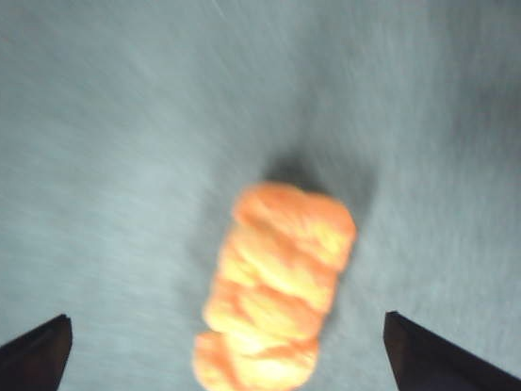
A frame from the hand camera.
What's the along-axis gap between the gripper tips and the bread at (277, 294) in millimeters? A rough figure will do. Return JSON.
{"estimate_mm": 61}
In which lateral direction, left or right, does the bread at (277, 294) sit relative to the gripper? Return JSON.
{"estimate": "right"}
